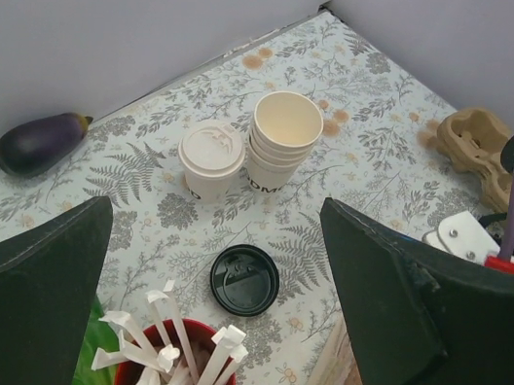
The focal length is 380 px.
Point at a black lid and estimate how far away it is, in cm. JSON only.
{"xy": [243, 273], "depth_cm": 51.4}
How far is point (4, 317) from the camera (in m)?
0.076
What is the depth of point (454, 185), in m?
0.637
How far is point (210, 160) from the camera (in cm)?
48.9
